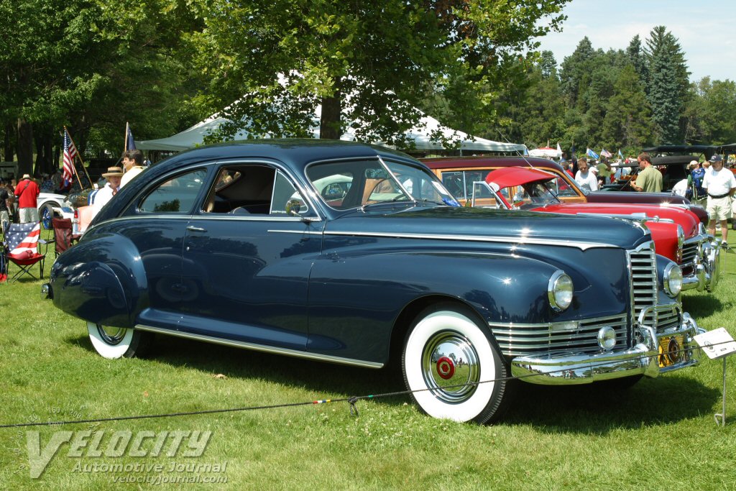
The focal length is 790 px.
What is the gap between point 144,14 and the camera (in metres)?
19.1

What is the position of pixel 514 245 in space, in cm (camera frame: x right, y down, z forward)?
(93, 0, 504)

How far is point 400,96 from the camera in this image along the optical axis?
19.0 meters

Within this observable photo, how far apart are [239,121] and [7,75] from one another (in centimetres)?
1578

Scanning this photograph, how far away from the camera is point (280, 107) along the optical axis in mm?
20016

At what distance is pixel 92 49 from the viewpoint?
1235 inches

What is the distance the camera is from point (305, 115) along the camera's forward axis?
20172 mm

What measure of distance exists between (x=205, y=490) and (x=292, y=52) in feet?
48.9

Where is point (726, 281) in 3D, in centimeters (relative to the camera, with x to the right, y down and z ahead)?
(518, 52, 1147)

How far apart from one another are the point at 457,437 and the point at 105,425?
231 centimetres

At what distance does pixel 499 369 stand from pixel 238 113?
1630 centimetres

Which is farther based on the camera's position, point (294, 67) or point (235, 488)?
point (294, 67)

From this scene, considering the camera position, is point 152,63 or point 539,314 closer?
point 539,314

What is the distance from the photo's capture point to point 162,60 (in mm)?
36594

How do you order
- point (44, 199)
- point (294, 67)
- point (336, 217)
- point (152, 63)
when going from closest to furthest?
point (336, 217), point (294, 67), point (44, 199), point (152, 63)

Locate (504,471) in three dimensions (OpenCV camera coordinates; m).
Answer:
(0.75, 1.24, 4.37)

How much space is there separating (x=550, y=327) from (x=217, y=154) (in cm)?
321

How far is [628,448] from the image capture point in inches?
183

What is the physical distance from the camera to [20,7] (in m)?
29.0

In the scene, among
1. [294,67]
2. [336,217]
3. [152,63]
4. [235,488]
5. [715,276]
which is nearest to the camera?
[235,488]

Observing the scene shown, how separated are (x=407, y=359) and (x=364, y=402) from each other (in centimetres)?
64

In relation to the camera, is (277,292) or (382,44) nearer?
(277,292)

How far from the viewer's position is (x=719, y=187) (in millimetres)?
16281
